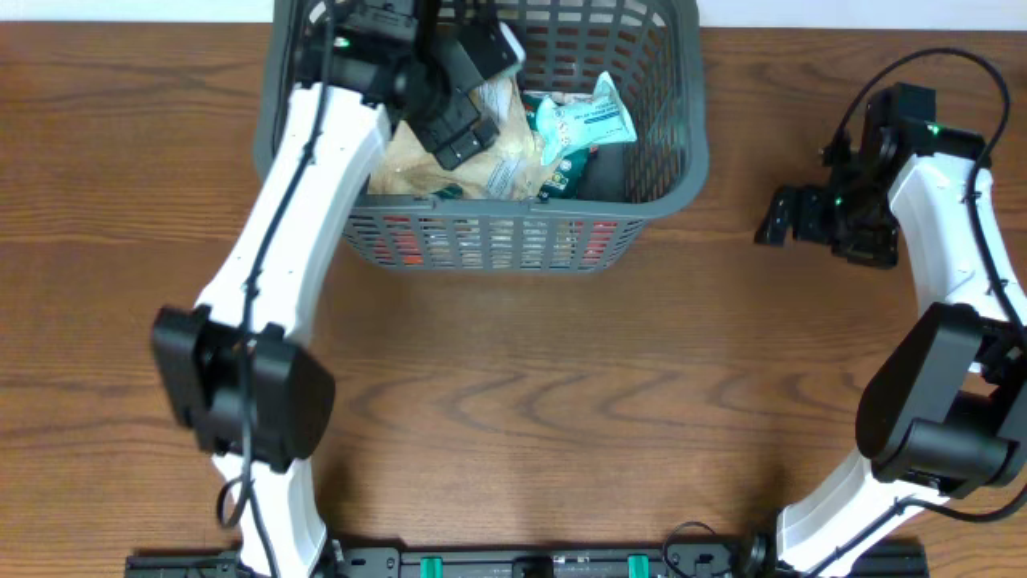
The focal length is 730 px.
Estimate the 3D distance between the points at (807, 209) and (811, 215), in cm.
0.8
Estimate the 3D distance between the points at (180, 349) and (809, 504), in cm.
53.6
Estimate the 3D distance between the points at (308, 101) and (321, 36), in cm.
5.4
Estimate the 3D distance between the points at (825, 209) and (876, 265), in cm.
9.2
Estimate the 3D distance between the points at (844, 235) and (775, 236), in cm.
7.2
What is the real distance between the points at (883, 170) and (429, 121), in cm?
40.9
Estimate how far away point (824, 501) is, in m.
0.624
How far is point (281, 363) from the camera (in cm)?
44.1
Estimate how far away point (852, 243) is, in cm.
77.2
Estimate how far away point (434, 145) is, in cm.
69.8
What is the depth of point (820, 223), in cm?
78.2
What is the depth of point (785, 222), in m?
0.803
